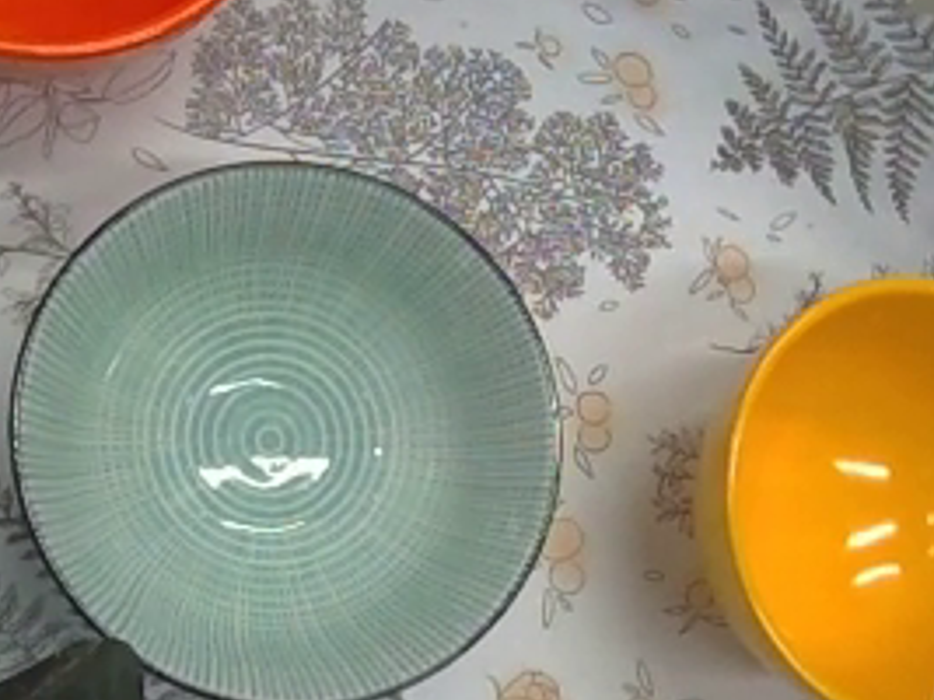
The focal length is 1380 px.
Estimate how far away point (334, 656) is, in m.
0.292
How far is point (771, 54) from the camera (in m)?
0.396
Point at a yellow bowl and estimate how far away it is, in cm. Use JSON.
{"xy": [900, 502], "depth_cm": 37.7}
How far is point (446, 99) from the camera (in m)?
0.357
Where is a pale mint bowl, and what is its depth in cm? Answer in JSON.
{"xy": [285, 442], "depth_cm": 32.0}
